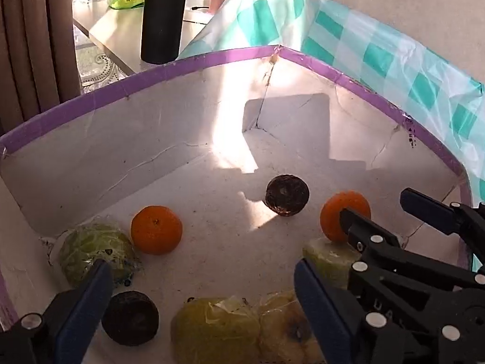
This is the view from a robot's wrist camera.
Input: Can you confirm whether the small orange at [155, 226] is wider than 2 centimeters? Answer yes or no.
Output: yes
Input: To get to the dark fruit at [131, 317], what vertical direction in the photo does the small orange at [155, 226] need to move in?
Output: down
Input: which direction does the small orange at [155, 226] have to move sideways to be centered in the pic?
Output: right
